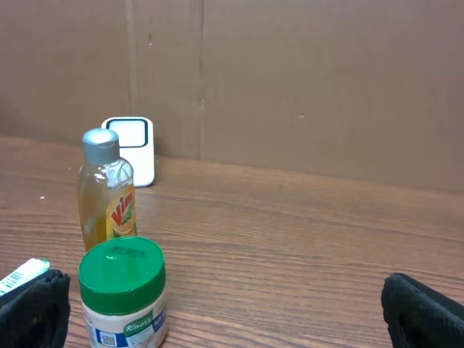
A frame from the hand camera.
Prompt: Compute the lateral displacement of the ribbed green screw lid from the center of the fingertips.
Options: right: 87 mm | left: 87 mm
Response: left: 87 mm

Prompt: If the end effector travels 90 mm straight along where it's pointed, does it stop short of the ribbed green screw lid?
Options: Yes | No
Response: Yes

